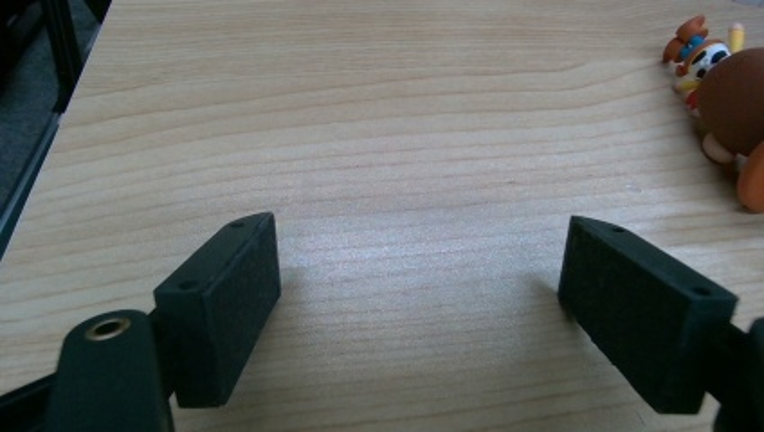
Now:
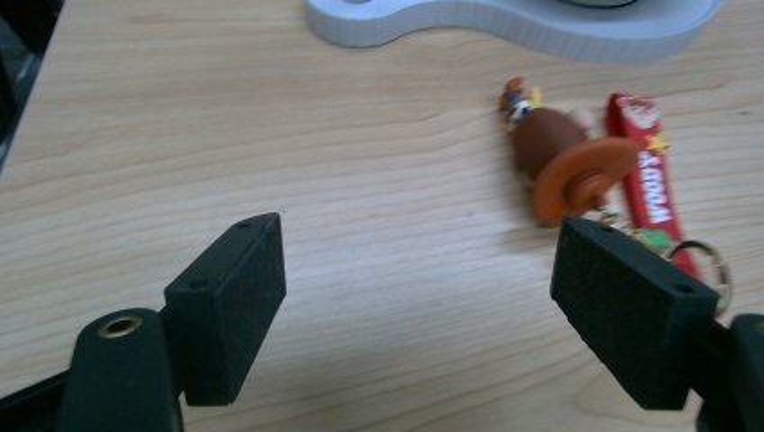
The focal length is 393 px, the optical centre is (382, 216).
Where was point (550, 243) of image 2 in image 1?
[755, 234]
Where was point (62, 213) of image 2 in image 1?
[131, 155]
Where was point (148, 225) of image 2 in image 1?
[230, 176]
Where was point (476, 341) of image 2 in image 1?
hidden
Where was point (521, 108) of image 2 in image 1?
[710, 55]
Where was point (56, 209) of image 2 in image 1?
[125, 150]
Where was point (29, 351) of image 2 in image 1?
[90, 317]
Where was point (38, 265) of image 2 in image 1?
[103, 213]
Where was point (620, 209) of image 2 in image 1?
out of view
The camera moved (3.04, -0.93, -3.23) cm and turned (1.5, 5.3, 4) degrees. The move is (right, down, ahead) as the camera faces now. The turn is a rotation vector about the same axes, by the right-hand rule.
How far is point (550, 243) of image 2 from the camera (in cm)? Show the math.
Match in image 1: (755, 234)
Lens distortion: small
Without the rotation = (755, 234) rotated by (-1.5, -5.3, -4) degrees = (692, 220)
Parallax in x = 692 − 550 = 142 px
Pixels from centre = 692 − 382 = 310 px
Depth = (focal length × move right − pixels from centre × move ahead) / parallax = (393 × 3.04 − 310 × (-3.23)) / 142 = (1194.72 − (-1001.3)) / 142 = 2196.02 / 142 = 15.5 cm
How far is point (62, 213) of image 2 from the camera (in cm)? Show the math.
Match in image 1: (131, 155)
Lens distortion: small
Without the rotation = (131, 155) rotated by (-1.5, -5.3, -4) degrees = (74, 182)
Parallax in y = 182 − 213 = -31 px
Pixels from centre = 182 − 216 = -34 px
Depth = (focal length × move down − pixels from centre × move ahead) / parallax = (393 × (-0.93) − (-34) × (-3.23)) / (-31) = (-365.49 − 109.82) / (-31) = -475.31 / (-31) = 15.3 cm
